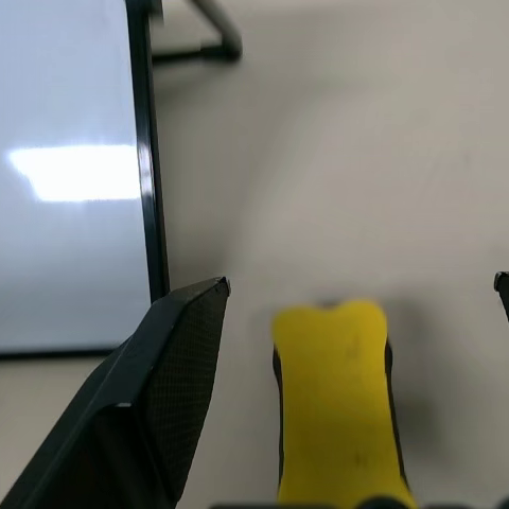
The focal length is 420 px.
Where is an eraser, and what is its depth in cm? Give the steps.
Pixel: (336, 398)
Opposite edges: (280, 408), (393, 404)
Size in pixels = sqrt((393 - 280)^2 + (408 - 404)^2) = 113 px
True size: about 2.9 cm
Depth = focal length * true size / size in pixels = 420 * 2.9 / 113 = 10.8 cm
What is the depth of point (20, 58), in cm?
13.0
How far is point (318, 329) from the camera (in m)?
0.119
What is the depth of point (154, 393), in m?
0.062
